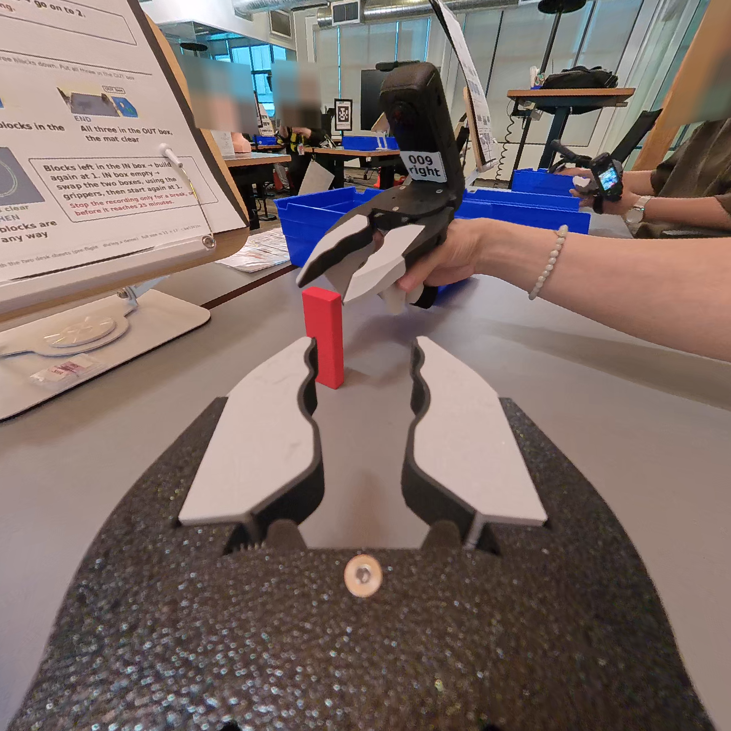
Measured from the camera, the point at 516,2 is 4.78 m away.
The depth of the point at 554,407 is 0.27 m.
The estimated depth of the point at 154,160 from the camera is 0.28 m.
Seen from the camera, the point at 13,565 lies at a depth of 0.17 m.
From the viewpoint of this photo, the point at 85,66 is 0.25 m away.
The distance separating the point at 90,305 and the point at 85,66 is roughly 0.25 m.
